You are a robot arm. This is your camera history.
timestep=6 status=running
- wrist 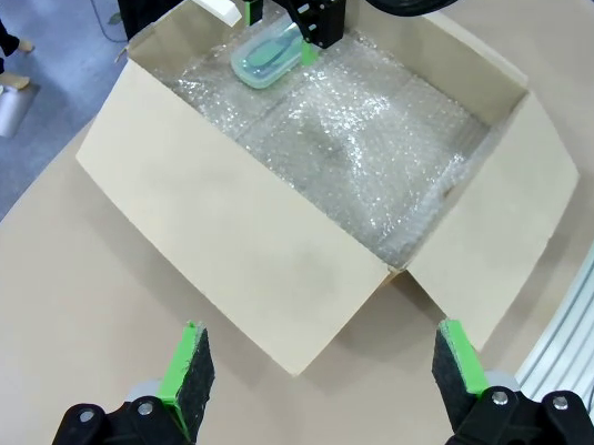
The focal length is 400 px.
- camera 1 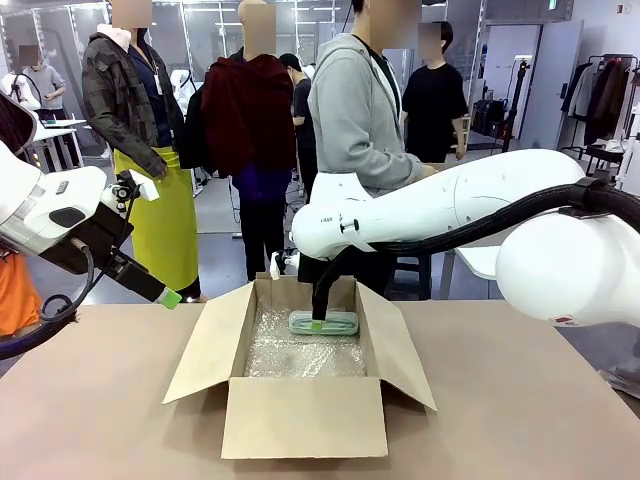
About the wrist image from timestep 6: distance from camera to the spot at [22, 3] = 181 centimetres
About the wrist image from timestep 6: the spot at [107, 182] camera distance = 39 centimetres
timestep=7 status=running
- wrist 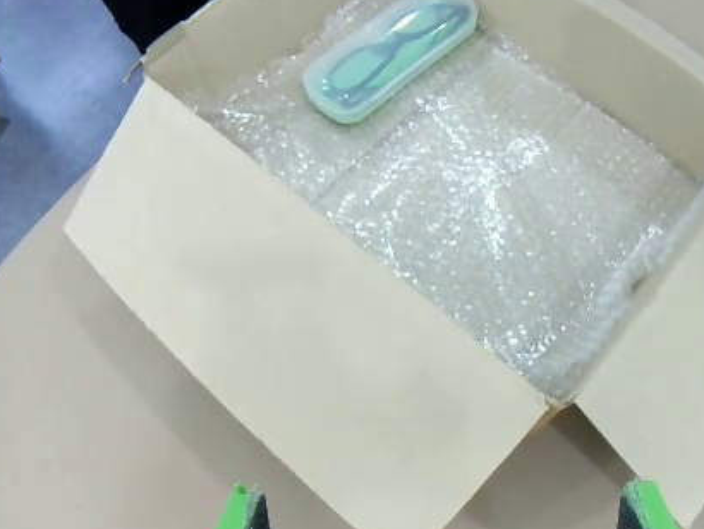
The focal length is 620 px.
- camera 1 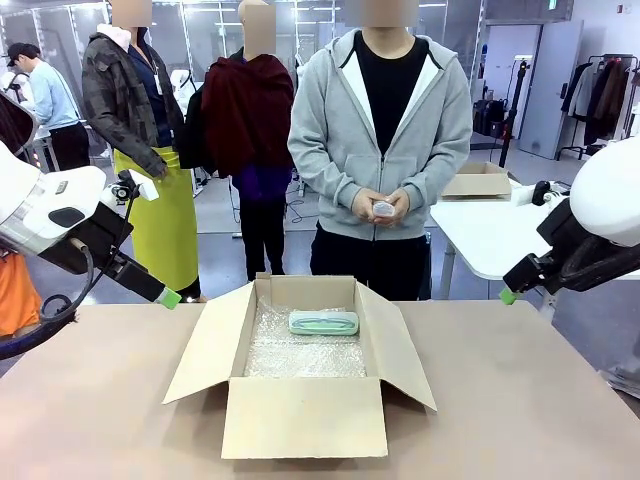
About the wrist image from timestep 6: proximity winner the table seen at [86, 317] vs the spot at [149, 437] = The spot at [149, 437]
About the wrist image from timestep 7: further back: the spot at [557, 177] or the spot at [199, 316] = The spot at [557, 177]
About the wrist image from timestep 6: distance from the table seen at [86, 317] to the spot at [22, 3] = 251 centimetres
